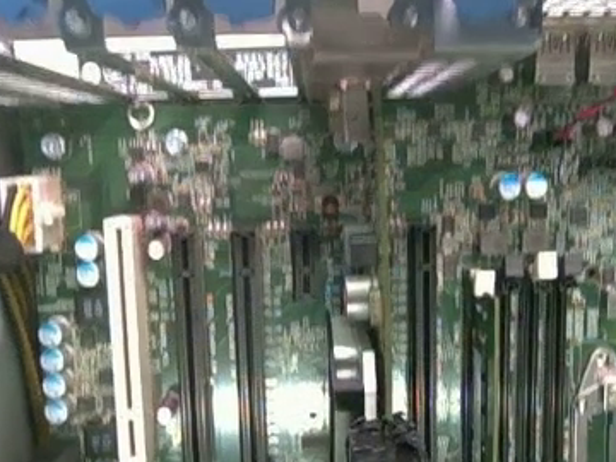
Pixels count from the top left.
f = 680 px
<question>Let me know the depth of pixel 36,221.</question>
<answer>Close to 21.4 centimeters.</answer>
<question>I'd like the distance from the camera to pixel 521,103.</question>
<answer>The camera is 23.0 centimeters from pixel 521,103.</answer>
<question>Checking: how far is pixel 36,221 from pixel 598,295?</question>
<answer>Close to 19.2 centimeters.</answer>
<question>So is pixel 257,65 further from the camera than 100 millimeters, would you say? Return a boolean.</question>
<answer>True</answer>
